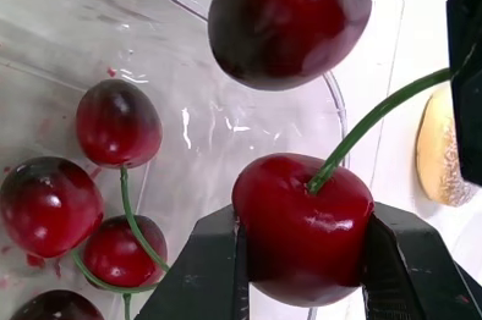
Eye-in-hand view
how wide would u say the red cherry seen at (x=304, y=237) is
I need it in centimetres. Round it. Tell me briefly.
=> 2 centimeters, roughly.
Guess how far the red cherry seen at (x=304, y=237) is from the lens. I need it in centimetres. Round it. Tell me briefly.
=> Around 8 centimeters.
